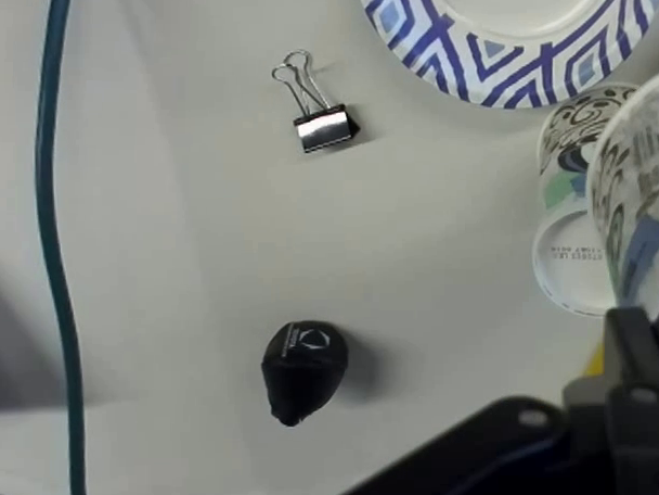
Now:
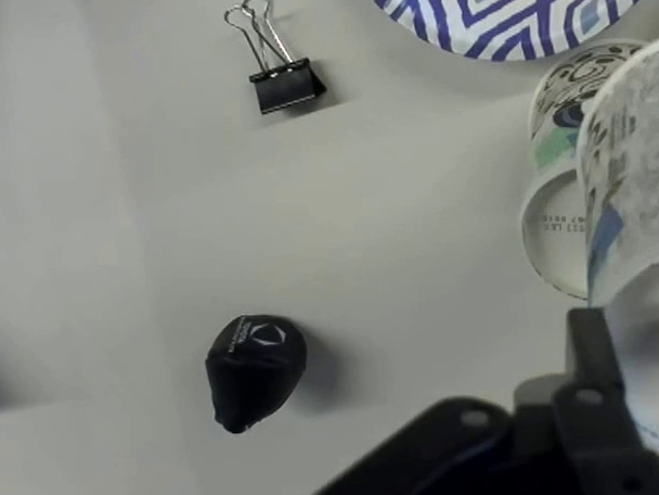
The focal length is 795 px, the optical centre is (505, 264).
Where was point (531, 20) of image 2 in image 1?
[536, 72]
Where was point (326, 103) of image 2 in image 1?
[359, 141]
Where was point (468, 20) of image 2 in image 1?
[483, 73]
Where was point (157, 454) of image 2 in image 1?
[216, 443]
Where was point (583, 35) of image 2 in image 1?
[581, 86]
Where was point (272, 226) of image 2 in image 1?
[315, 245]
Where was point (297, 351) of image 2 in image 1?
[340, 352]
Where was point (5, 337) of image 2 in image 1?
[80, 345]
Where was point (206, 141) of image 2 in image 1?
[256, 175]
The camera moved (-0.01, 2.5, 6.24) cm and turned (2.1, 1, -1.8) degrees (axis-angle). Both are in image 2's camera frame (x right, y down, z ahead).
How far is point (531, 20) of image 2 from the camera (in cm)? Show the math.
Same point in image 1: (536, 72)
Lens distortion: small
Corrected for the turn = (536, 72) rotated by (-2.1, -1, 1.8) degrees = (527, 104)
Disparity in y = 104 − 20 = 84 px
Pixels from centre = 104 − 264 = -160 px
Depth = (focal length × move down − pixels from centre × move ahead) / disparity = (795 × 2.5 − (-160) × 6.24) / 84 = (1987.5 − (-998.4)) / 84 = 2985.9 / 84 = 35.5 cm
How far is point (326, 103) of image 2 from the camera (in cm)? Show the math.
Same point in image 1: (359, 141)
Lens distortion: small
Corrected for the turn = (359, 141) rotated by (-2.1, -1, 1.8) degrees = (349, 166)
Disparity in y = 166 − 103 = 63 px
Pixels from centre = 166 − 264 = -98 px
Depth = (focal length × move down − pixels from centre × move ahead) / disparity = (795 × 2.5 − (-98) × 6.24) / 63 = (1987.5 − (-611.52)) / 63 = 2599.02 / 63 = 41.3 cm
